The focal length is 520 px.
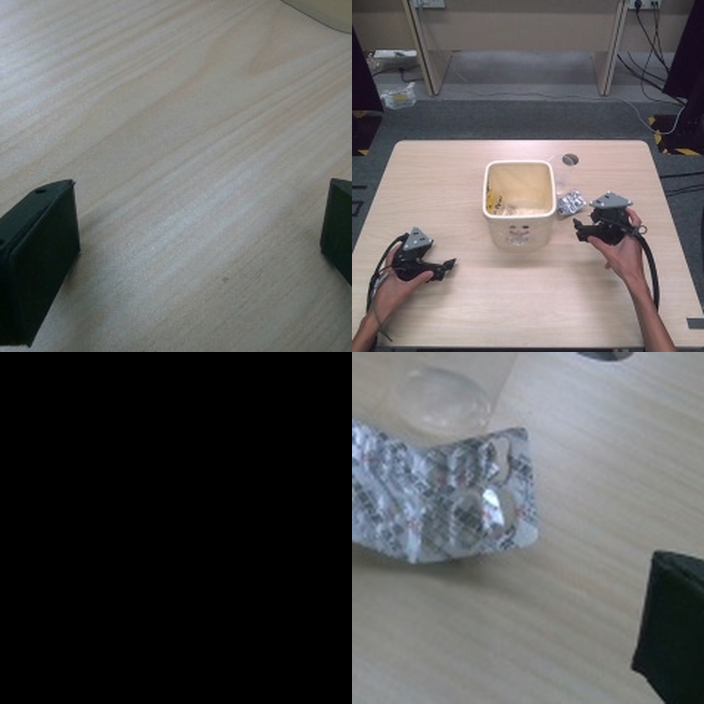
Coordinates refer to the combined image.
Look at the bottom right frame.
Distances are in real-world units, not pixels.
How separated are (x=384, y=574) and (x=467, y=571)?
0.032 meters

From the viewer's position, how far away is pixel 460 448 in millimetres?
215

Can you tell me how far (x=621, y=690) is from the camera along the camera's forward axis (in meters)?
0.189

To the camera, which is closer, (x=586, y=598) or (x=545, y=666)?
(x=545, y=666)

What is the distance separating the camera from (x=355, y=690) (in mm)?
157

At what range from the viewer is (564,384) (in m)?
0.282

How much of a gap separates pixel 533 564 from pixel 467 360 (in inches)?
3.35

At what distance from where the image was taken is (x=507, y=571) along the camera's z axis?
0.203 metres

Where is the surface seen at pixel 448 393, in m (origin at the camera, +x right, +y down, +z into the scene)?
(-0.034, -0.057, 0.220)

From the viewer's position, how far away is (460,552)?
0.188 meters

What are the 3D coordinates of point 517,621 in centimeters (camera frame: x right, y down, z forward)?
(-0.4, 3.4, 19.1)

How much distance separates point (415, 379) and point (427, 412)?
0.016m

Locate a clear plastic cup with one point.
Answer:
[443, 391]

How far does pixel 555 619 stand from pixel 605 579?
0.099 ft

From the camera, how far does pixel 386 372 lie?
0.815 feet

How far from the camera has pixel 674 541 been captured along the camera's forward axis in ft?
0.784

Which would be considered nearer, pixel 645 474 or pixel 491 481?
pixel 491 481

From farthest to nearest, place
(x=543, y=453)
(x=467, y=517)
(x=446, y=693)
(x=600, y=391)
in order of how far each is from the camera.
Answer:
(x=600, y=391) → (x=543, y=453) → (x=467, y=517) → (x=446, y=693)
